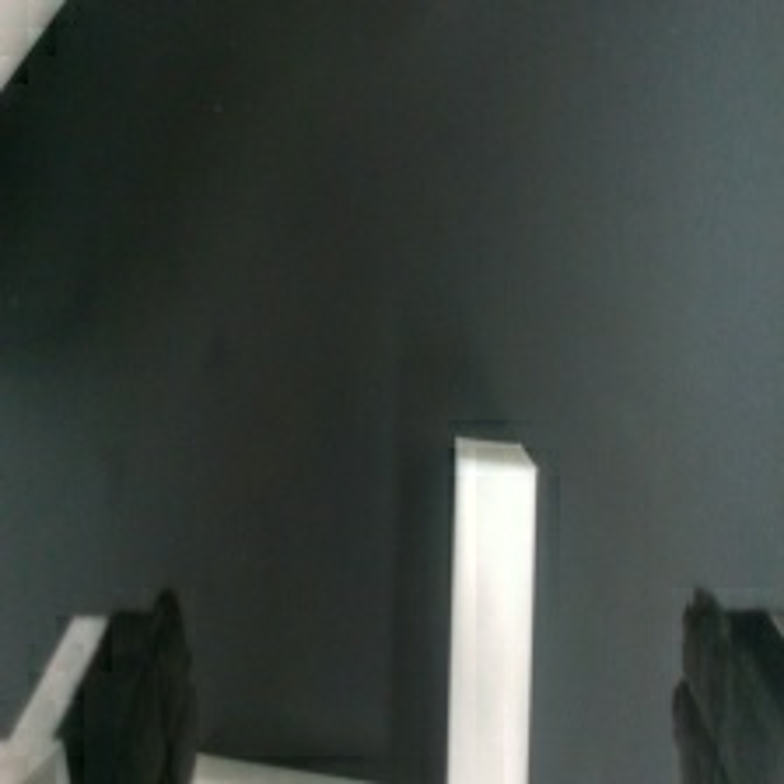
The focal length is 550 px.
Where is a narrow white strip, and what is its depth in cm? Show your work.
Pixel: (498, 614)
Edges: (454, 610), (531, 612)
Span in the image = √((531 − 454)² + (612 − 610)²) = 77 px
Real span ≈ 2.1 cm
Depth = focal length × real span / span in the image = 550 × 2.1 / 77 = 15.0 cm
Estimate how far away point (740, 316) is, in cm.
17.0
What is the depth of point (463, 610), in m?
0.151
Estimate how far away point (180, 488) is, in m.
0.187
